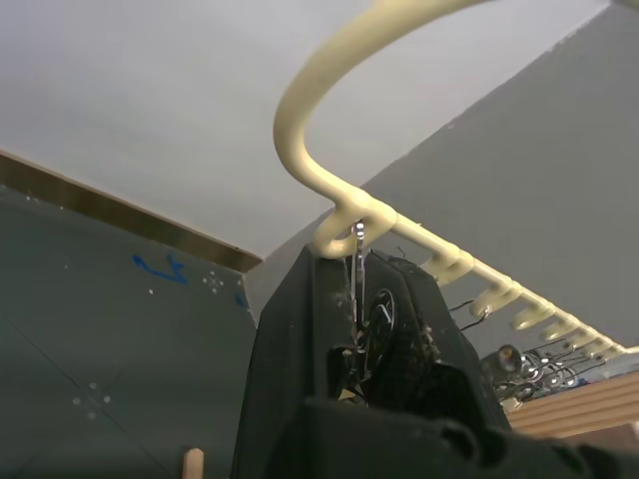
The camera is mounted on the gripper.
From the lens, the point at <284, 105> is about 7.2 cm away.
The estimated depth of the point at <369, 222> from the camera is 7.8 cm.
The distance between the lens and the point at <379, 315> is 7.4 cm.
The range from the camera to the point at <299, 98> is 7.2 cm.
Depth comparison of the point at <524, 29> and the point at <316, 168>: the farther is the point at <524, 29>.
